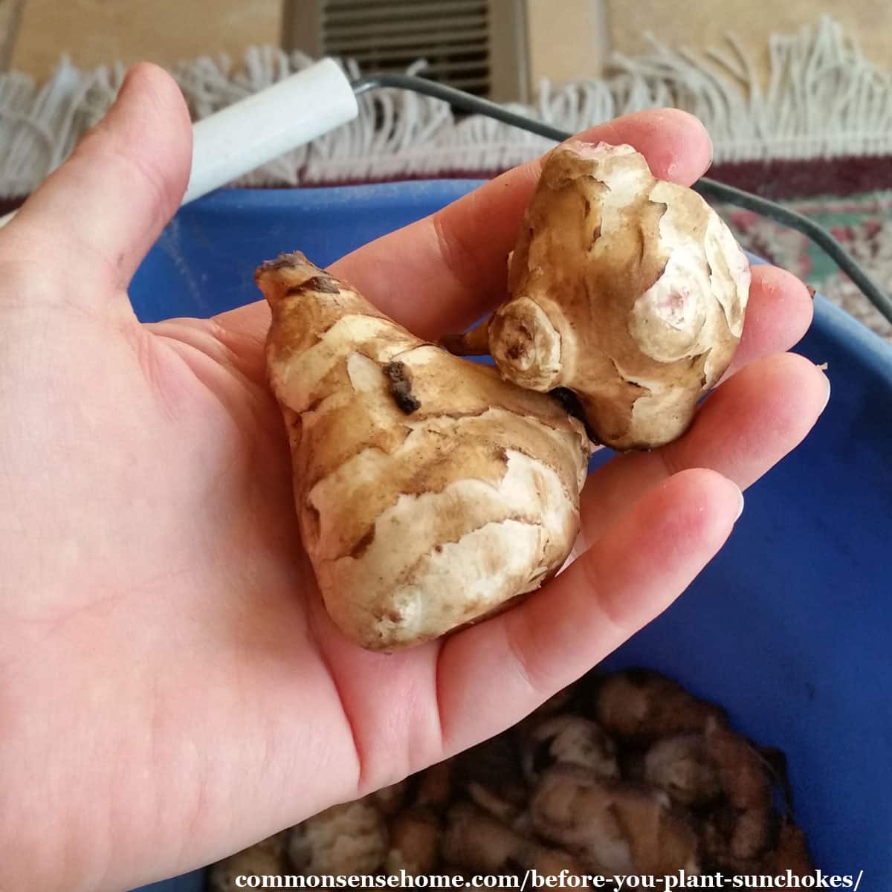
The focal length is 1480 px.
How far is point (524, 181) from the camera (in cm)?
28.3
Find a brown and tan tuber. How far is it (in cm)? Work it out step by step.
Position in the image: (414, 464)
Edges: (272, 262), (508, 601)
Span in pixels = √((508 − 272)² + (601 − 262)²) = 413 px
Real span ≈ 6.5 cm
Depth = focal length × real span ÷ span in pixels = 1480 × 6.5 ÷ 413 = 23.3 cm
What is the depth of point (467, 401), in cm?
23.8
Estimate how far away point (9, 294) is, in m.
0.250
